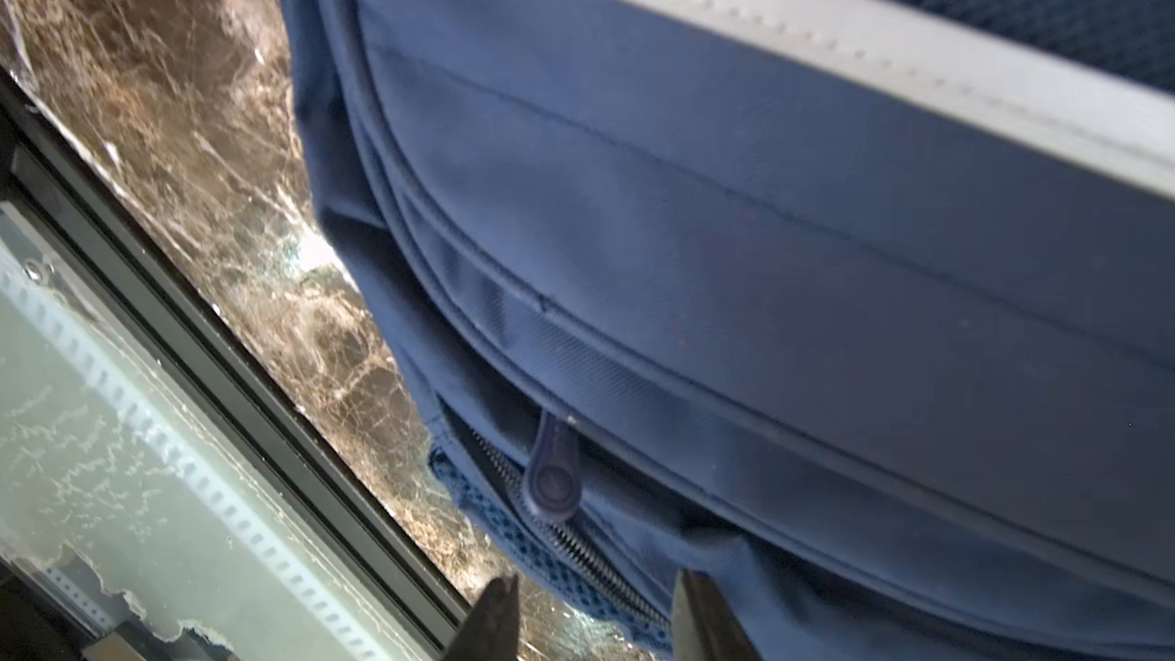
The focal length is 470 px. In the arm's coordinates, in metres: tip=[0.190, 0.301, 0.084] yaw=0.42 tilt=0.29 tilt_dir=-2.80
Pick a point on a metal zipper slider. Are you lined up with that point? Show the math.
Metal zipper slider: pixel (551, 484)
Where the gripper would land: (663, 393)
Offset right in the image ≈ -0.017 m
Offset up in the image ≈ 0.010 m, after correcting for the viewing angle (in raw pixels, the point is below the landing spot)
Image right, in the arm's axes = (cos(yaw), sin(yaw)) = (cos(0.42), sin(0.42)) = (0.913, 0.408)
Image up, in the arm's axes = (-sin(yaw), cos(yaw)) = (-0.408, 0.913)
Move = offset right × image right + offset up × image up = -0.017 × (0.913, 0.408) + 0.010 × (-0.408, 0.913) = (-0.020, 0.002) m
New position = tip + move = (0.190, 0.301) + (-0.020, 0.002) = (0.170, 0.303) m
Length of the move = √((-0.020)² + 0.002²) = 0.02010 m
Lined up (within 0.02 m)? 0.02010 ≥ 0.02, so no
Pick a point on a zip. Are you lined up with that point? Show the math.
Zip: pixel (588, 557)
Where the gripper would land: (663, 393)
Offset right in the image ≈ -0.011 m
Offset up in the image ≈ -0.026 m
Image right, in the arm's axes = (cos(yaw), sin(yaw)) = (cos(0.42), sin(0.42)) = (0.913, 0.408)
Image up, in the arm's axes = (-sin(yaw), cos(yaw)) = (-0.408, 0.913)
Move = offset right × image right + offset up × image up = -0.011 × (0.913, 0.408) + (-0.026) × (-0.408, 0.913) = (0.001, -0.028) m
New position = tip + move = (0.190, 0.301) + (0.001, -0.028) = (0.191, 0.273) m
Length of the move = √(0.001² + (-0.028)²) = 0.028 m
Lined up (within 0.02 m)? 0.028 ≥ 0.02, so no
